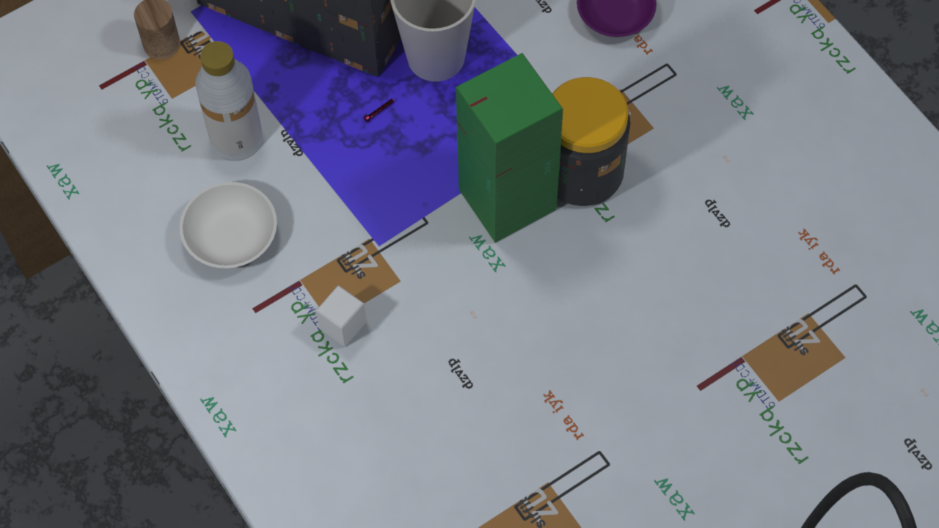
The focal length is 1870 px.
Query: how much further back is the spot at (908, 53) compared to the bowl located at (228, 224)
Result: 1.14 m, approximately.
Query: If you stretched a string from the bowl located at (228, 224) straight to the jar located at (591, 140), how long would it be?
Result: That's roughly 0.36 m.
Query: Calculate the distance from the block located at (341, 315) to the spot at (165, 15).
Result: About 0.37 m apart.
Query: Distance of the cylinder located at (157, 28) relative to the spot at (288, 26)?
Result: Somewhere around 0.13 m.
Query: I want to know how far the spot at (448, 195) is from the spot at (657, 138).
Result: Somewhere around 0.21 m.
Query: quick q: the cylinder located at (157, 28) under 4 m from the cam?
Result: yes
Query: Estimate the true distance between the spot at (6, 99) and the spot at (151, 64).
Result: 0.15 m or so.
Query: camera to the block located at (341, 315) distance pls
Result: The depth is 1.71 m.
